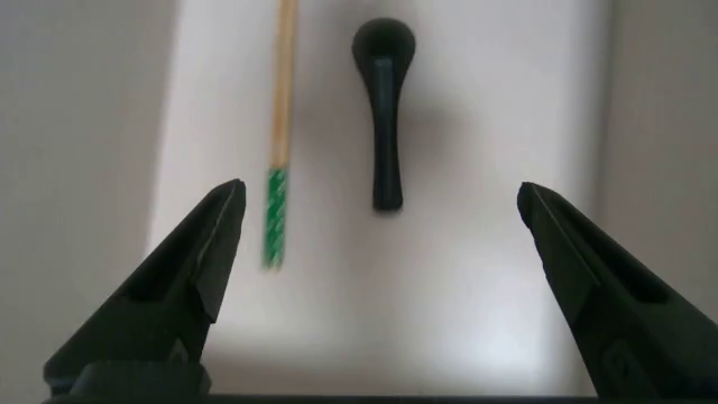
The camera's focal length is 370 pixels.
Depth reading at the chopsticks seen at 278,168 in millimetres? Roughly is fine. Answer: 273 millimetres.
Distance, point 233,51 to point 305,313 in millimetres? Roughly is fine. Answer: 207 millimetres.
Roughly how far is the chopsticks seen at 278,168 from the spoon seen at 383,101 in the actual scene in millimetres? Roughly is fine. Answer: 90 millimetres.
